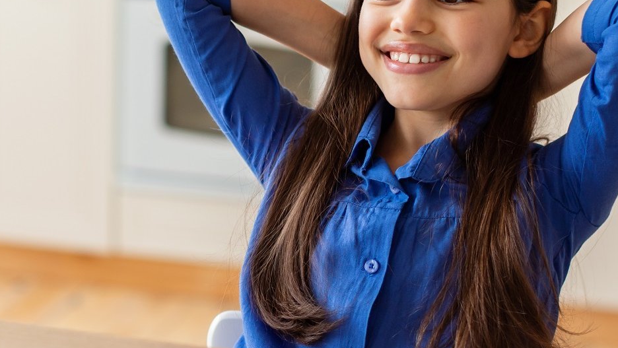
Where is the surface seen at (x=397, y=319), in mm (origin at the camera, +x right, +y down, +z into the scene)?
(88, 146, 1358)

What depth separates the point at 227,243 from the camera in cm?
306

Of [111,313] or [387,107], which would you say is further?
[111,313]

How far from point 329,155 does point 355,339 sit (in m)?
0.21

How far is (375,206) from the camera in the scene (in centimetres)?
139

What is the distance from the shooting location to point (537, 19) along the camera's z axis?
4.69ft

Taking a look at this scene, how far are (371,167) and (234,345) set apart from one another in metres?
0.24

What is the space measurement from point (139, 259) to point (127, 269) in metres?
0.05

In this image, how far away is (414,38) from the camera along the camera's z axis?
136cm

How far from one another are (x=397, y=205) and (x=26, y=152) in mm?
1935

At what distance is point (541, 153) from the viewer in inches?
55.4

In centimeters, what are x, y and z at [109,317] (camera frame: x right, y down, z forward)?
(-45, 33, 306)

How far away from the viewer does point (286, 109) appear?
1535mm

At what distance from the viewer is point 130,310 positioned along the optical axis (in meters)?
3.11

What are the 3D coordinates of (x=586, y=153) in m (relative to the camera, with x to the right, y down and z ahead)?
(0.27, -0.02, 1.34)

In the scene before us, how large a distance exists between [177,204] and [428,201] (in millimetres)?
1780

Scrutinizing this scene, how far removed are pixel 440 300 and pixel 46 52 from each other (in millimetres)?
1931

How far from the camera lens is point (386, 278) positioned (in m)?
1.36

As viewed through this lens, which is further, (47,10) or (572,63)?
(47,10)

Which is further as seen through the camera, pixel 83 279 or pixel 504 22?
pixel 83 279

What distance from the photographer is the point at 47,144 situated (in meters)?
3.14
